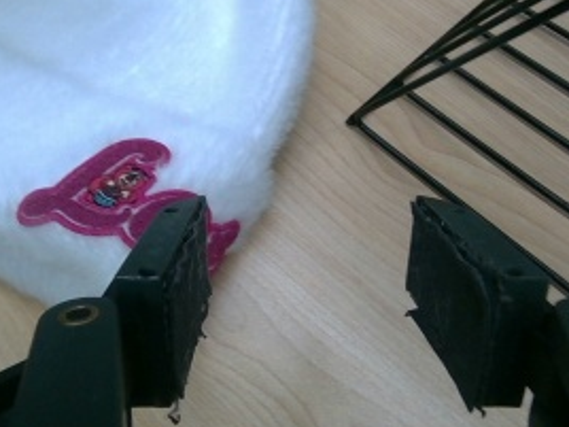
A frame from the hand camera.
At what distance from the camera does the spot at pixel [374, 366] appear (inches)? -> 6.8 inches.
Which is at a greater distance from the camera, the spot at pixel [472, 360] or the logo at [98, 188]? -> The logo at [98, 188].
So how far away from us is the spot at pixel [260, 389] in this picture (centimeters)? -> 16.8 centimeters.
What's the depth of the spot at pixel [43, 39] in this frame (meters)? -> 0.208 meters.
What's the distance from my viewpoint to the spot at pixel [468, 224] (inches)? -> 3.4 inches.
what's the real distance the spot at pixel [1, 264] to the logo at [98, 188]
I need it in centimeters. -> 5.7 centimeters.
